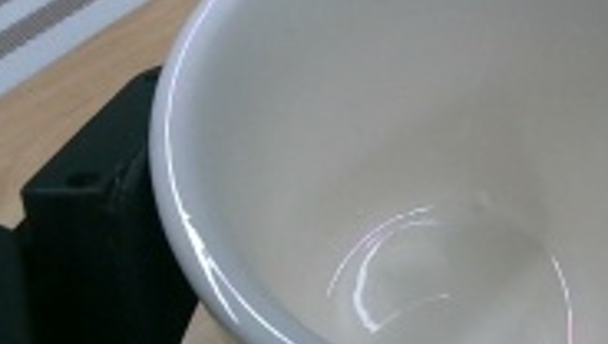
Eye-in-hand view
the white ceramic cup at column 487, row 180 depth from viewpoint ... 0.13 meters
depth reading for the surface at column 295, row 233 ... 0.12 meters
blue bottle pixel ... no blue bottle in view
